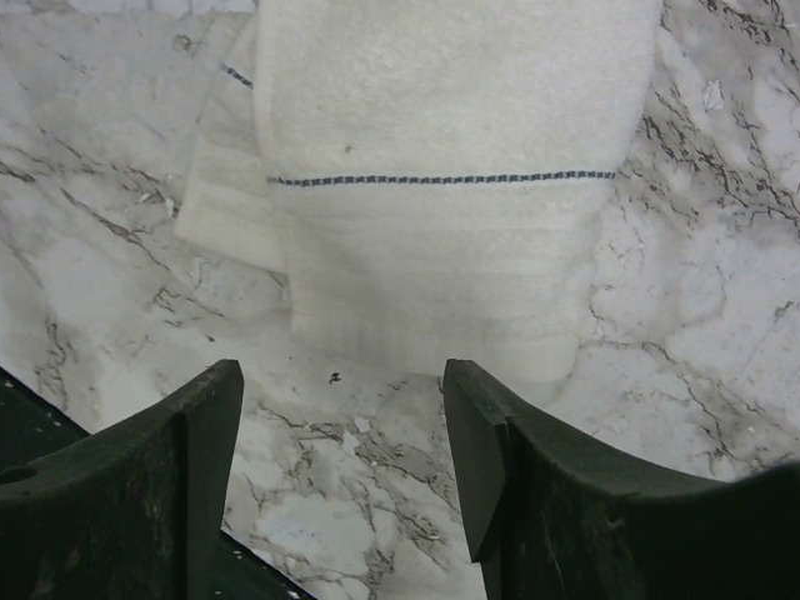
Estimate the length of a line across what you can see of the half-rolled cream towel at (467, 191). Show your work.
Real size ≈ 11.7 cm
Opposite edges: (273, 191), (610, 191)
Size in pixels = 610 - 273 = 337 px
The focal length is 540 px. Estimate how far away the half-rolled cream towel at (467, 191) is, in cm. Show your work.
Distance = focal length × real size / size in pixels = 540 × 11.7 / 337 = 18.7 cm
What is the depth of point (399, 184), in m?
0.19
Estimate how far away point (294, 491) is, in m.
0.24
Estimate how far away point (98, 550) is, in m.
0.07
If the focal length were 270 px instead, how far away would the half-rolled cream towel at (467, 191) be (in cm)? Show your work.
Distance = focal length × real size / size in pixels = 270 × 11.7 / 337 = 9.4 cm
